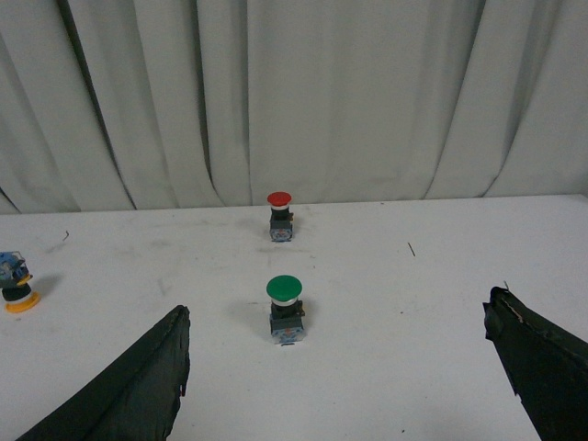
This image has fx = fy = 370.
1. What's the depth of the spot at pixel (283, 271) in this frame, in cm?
53.0 cm
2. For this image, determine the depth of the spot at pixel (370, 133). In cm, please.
61.1 cm
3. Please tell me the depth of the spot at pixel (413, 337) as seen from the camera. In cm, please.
41.7 cm
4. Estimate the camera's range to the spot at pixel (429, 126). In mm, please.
609 mm
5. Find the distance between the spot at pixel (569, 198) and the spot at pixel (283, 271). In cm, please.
57.1 cm
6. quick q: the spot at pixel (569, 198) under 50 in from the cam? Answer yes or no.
yes
